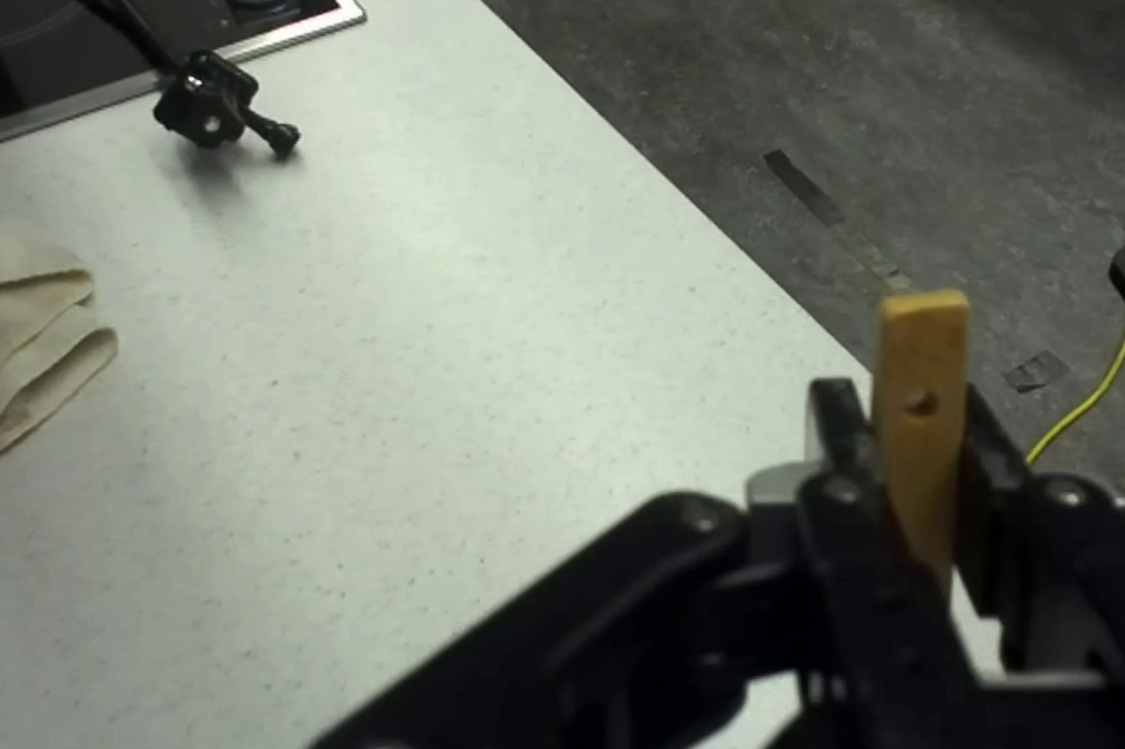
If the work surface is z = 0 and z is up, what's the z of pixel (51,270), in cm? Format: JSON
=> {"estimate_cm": 1.9}
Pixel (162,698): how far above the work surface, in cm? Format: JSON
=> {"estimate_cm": 0.0}
